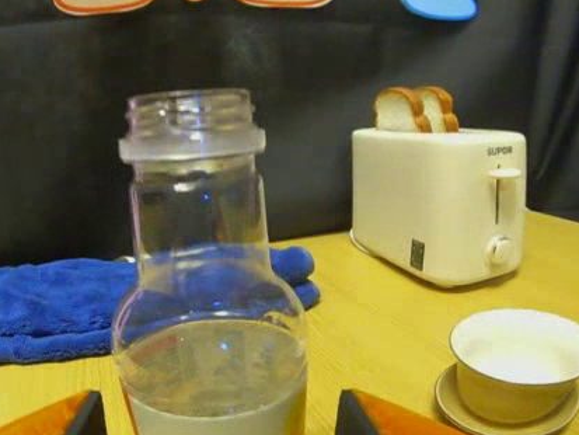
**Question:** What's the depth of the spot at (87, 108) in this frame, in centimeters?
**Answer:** 45.1

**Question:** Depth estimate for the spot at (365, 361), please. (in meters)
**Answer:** 0.291

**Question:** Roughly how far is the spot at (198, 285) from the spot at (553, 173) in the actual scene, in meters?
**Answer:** 0.748

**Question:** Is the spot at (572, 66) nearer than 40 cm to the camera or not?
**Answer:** No

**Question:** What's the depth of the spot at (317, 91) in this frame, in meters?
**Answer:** 0.550

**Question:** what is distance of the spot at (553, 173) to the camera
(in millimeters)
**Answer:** 673

